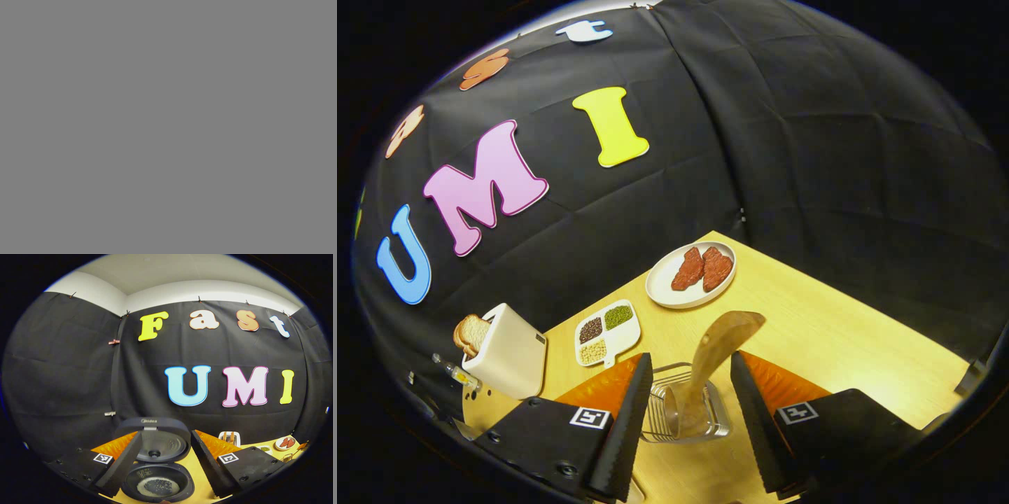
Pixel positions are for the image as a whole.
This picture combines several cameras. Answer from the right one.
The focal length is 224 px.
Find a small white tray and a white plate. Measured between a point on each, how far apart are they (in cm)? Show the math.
Small white tray: pixel (608, 335), depth: about 39.6 cm
White plate: pixel (665, 282), depth: about 48.7 cm
Difference in the image plane: about 15.6 cm
Depth difference = 48.7 - 39.6 = 9.1 cm
Distance = sqrt(difference in the image plane^2 + depth difference^2) = sqrt(15.6^2 + 9.1^2) = 18.1 cm
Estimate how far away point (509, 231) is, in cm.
46.8
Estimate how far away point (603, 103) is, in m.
0.49
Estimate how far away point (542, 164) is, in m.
0.47
